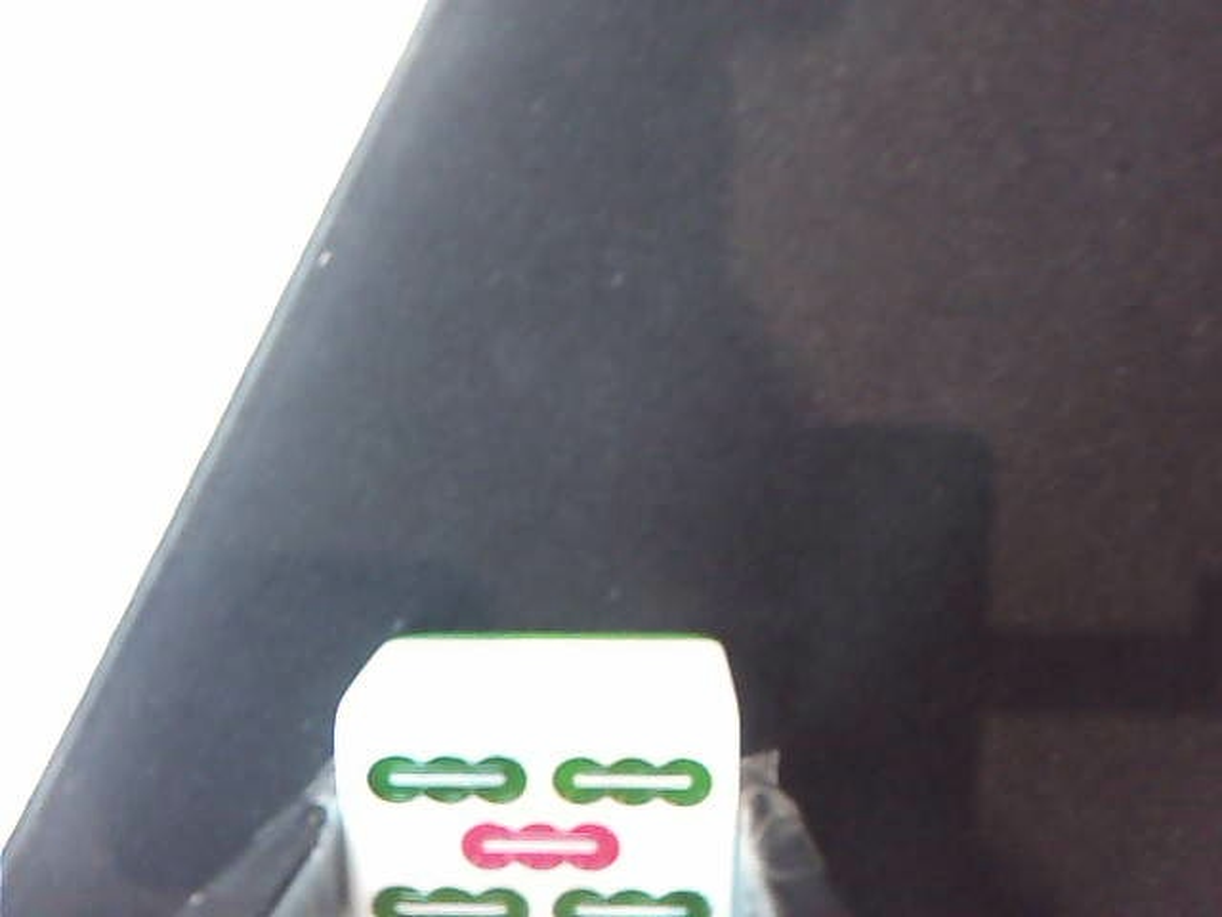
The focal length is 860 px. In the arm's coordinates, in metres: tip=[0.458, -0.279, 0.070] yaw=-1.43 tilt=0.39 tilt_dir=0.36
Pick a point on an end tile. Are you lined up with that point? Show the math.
End tile: pixel (539, 801)
Spot straight below the gripper: (542, 808)
Error right in the picture ≈ 0.000 m
Error up in the picture ≈ 0.003 m
Picture right, in the arm's axes = (cos(yaw), sin(yaw)) = (cos(-1.43), sin(-1.43)) = (0.140, -0.990)
Picture up, in the arm's axes = (-sin(yaw), cos(yaw)) = (0.990, 0.140)
Move = error right × picture right + error up × picture up = 0.000 × (0.140, -0.990) + 0.003 × (0.990, 0.140) = (0.003, 0.000) m
New position = tip + move = (0.458, -0.279) + (0.003, 0.000) = (0.461, -0.279) m
Length of the move = √(0.003² + 0.000²) = 0.003 m
Lined up (within 0.02 m)? 0.003 < 0.02, so yes
